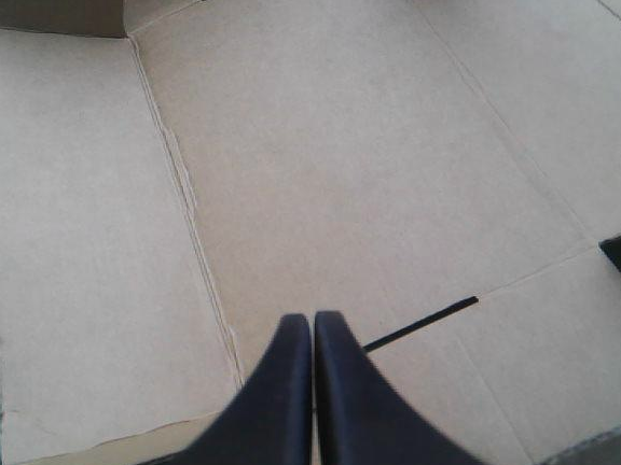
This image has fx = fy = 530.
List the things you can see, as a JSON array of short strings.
["cardboard", "dark gripper fingers"]
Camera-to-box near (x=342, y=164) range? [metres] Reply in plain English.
Maybe 0.334 m.
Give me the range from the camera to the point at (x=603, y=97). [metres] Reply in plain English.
Its depth is about 0.341 m.
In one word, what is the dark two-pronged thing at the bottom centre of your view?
Gripper
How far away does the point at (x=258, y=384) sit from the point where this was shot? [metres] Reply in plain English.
Roughly 0.087 m from the viewpoint.
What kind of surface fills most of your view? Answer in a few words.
Creased brown cardboard
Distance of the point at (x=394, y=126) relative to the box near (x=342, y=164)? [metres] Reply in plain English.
About 0.044 m.
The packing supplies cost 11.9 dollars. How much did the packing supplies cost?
The packing supplies cost 11.9 dollars.
